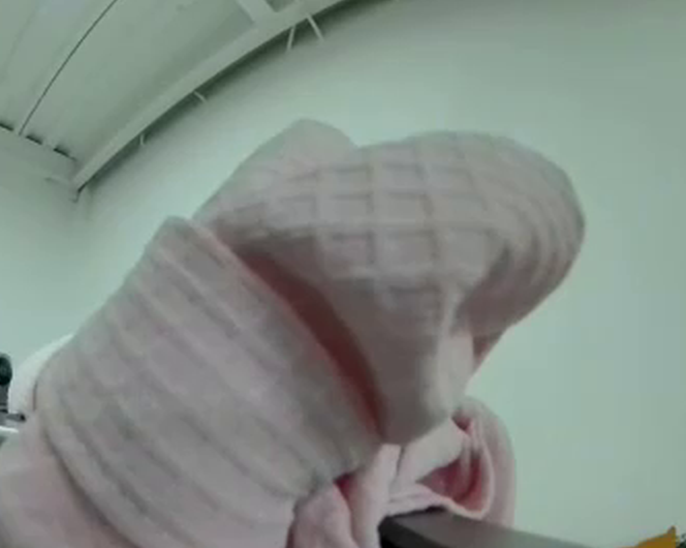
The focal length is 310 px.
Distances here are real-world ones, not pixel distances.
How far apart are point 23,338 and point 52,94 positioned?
5.538 feet

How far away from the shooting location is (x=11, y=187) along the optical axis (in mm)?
1427

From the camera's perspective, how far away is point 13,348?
1274mm

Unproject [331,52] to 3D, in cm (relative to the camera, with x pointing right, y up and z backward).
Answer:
(-0.2, 103.2, -137.1)

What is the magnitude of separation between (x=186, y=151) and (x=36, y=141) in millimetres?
1470

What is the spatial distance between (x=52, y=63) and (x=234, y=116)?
1224mm

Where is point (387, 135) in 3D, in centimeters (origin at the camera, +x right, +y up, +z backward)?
(16.8, 48.4, -111.3)

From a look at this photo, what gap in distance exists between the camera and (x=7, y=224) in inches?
54.37

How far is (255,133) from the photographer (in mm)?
1379

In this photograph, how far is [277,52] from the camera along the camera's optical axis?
5.023 ft

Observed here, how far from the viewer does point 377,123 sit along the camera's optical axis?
115.2 cm

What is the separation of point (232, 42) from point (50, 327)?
217.6 centimetres

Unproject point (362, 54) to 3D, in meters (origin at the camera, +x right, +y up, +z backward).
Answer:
(0.128, 0.949, -1.292)

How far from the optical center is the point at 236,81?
1.59 meters

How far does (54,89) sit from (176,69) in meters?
0.84

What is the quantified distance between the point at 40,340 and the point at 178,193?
149.0cm

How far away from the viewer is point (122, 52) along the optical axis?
4.440 ft

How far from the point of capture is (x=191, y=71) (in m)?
1.46
